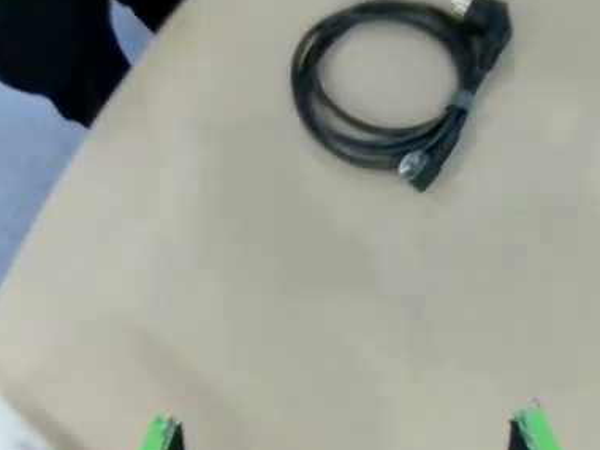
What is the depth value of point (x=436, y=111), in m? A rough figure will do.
It's about 0.44 m away.
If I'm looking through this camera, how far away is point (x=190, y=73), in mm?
Roughly 502 mm from the viewpoint.
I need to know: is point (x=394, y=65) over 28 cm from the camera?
Yes
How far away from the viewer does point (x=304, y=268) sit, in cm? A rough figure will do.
That's 44 cm.
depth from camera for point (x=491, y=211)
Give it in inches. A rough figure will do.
16 in from the camera.
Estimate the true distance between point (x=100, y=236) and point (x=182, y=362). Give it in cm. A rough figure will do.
Estimated: 14 cm.
